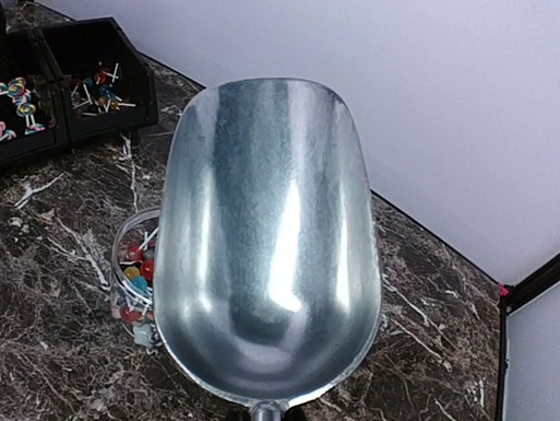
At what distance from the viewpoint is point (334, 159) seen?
0.117 m

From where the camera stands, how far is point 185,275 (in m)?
0.101

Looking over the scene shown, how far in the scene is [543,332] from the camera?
489mm

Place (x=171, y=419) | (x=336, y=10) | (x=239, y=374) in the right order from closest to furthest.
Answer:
1. (x=239, y=374)
2. (x=171, y=419)
3. (x=336, y=10)

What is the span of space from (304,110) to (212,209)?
4.5 cm

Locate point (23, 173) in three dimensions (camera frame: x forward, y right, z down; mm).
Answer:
(352, -288, -46)

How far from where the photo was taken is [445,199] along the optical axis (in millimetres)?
564

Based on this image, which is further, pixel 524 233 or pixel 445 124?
pixel 524 233

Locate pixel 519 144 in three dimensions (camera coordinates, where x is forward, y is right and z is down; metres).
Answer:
(0.464, 0.348, -0.099)

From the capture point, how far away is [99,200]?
37.4 centimetres

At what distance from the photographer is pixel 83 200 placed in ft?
1.197

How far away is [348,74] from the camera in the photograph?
1.690ft

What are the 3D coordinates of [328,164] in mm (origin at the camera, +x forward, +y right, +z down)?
(117, 15, -14)

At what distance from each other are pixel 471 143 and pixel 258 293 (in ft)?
1.645

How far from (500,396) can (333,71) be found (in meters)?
0.533

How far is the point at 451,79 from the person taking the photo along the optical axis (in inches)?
18.03

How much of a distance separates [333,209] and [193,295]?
4.8 cm

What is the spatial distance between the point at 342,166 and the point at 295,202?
19 millimetres

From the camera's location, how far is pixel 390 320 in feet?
1.401

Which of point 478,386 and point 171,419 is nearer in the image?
point 171,419

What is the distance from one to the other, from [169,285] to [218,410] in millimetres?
242

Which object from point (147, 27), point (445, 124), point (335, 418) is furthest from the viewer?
point (147, 27)

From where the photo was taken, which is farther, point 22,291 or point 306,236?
point 22,291
